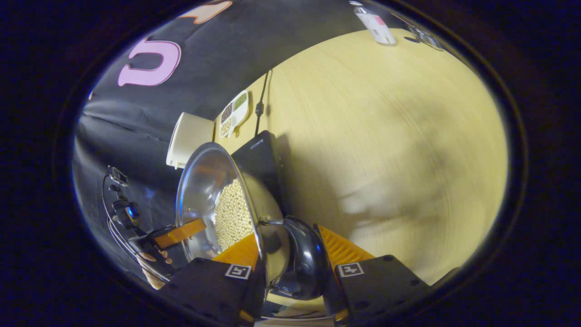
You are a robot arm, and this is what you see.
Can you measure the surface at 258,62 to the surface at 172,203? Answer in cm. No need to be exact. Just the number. 85
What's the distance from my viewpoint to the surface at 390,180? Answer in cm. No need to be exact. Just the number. 16
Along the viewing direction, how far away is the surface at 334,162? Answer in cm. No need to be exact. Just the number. 22
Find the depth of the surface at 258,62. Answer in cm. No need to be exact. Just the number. 37
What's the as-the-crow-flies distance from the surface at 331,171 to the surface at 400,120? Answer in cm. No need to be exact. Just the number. 15
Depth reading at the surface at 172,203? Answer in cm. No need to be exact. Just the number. 57
